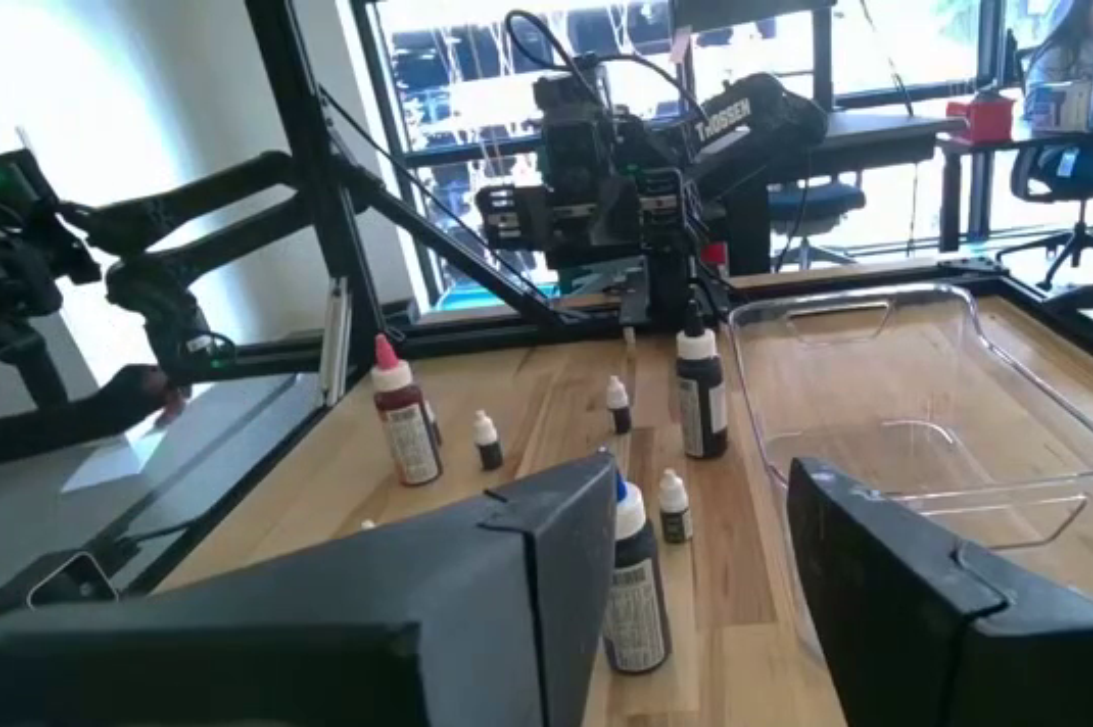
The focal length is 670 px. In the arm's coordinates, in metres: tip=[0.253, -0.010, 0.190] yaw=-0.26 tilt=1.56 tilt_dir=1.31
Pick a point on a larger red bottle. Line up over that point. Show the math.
Larger red bottle: at (401, 405)
Spot straight below the gripper: below the image
Offset right in the image ≈ -0.210 m
Offset up in the image ≈ 0.355 m
Image right, in the arm's axes = (cos(yaw), sin(yaw)) = (cos(-0.26), sin(-0.26)) = (0.966, -0.257)
Image up, in the arm's axes = (-sin(yaw), cos(yaw)) = (0.257, 0.966)
Move = offset right · image right + offset up · image up = -0.210 · (0.966, -0.257) + 0.355 · (0.257, 0.966) = (-0.112, 0.397) m
Target = tip + move = (0.253, -0.010) + (-0.112, 0.397) = (0.141, 0.387) m
Length of the move = √((-0.112)² + 0.397²) = 0.412 m
Already lined up (within 0.02 m)? 0.412 ≥ 0.02, so no
